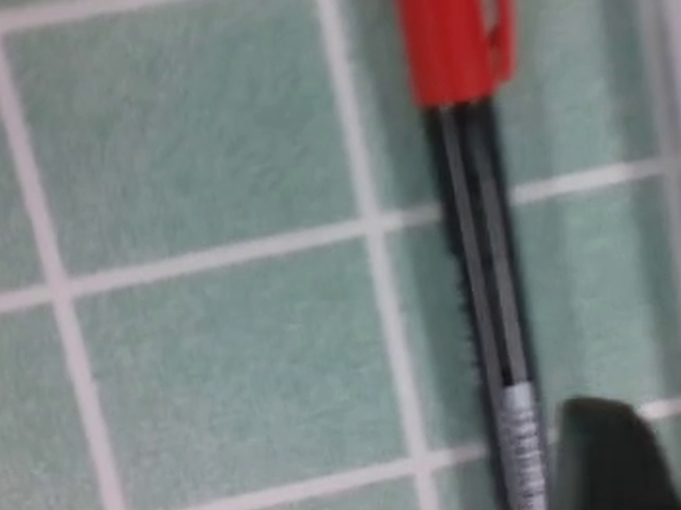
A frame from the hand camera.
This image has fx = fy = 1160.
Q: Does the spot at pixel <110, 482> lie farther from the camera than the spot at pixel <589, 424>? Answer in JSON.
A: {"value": true}
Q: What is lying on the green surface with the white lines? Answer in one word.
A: Pen
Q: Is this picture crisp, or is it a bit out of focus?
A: The picture is rather blurry and out of focus.
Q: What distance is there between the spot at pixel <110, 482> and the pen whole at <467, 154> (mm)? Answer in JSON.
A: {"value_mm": 70}
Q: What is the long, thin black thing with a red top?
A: It is a pen with a red cap.
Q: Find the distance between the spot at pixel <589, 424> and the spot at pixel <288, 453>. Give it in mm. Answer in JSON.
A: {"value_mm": 70}
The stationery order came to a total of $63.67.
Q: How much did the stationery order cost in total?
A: $63.67
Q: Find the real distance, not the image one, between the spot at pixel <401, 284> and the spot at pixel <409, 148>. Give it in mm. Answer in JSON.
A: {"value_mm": 20}
